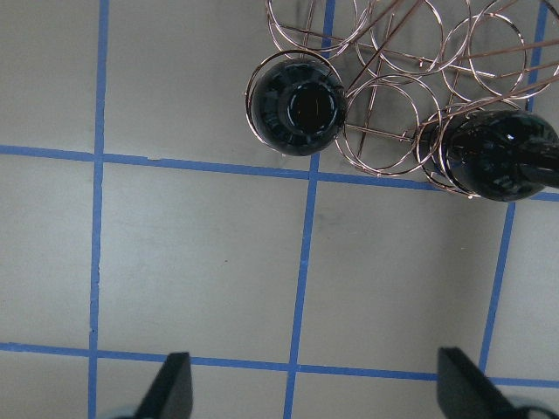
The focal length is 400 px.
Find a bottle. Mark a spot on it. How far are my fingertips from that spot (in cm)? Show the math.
Where the fingertips would meet: pixel (312, 358), depth: about 16.0 cm
Bottle: pixel (298, 109), depth: about 20.0 cm
Ahead = object depth - fingertip depth = 20.0 - 16.0 = 4.0 cm
Right of the fingertips: about -0.4 cm
Down from the fingertips: about -10.8 cm
Distance = sqrt(ahead^2 + right^2 + down^2) = sqrt(4.0^2 + (-0.4)^2 + (-10.8)^2) = 11.5 cm
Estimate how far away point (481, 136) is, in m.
0.293
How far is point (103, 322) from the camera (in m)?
0.483
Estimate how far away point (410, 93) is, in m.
0.450
